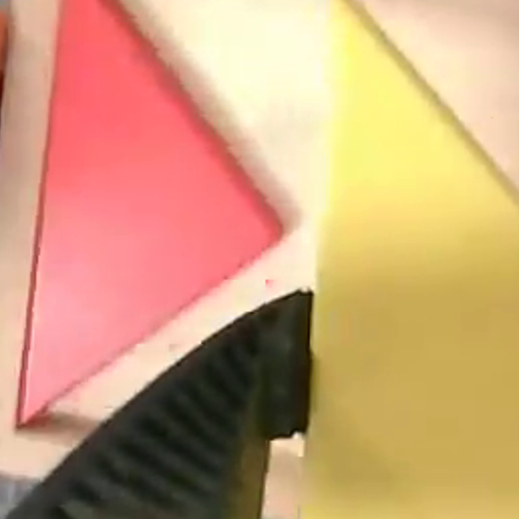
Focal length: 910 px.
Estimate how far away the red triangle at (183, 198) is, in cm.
19.2
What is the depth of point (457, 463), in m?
0.12
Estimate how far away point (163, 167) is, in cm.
19.2
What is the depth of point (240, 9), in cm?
19.0
